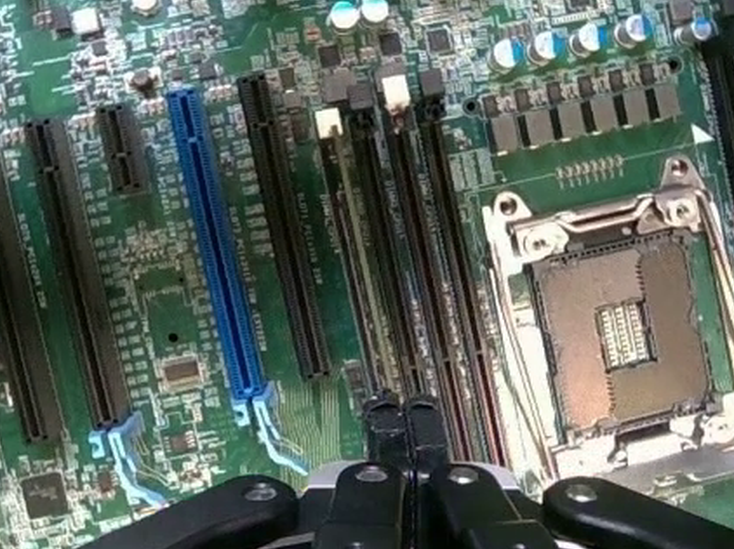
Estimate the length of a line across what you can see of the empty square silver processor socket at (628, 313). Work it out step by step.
Actual size ≈ 8.3 cm
Endpoints: (608, 200), (655, 465)
Apparent size = √((655 - 608)² + (465 - 200)²) = 269 px
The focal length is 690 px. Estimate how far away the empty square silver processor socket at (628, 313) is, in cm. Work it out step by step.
Distance from the camera = focal length × actual size / apparent size = 690 × 8.3 / 269 = 21.3 cm
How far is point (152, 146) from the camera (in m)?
0.203
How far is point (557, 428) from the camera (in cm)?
21.2
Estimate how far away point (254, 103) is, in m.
0.196
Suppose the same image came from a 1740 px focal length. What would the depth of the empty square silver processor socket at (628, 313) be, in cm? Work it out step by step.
Distance from the camera = focal length × actual size / apparent size = 1740 × 8.3 / 269 = 53.7 cm
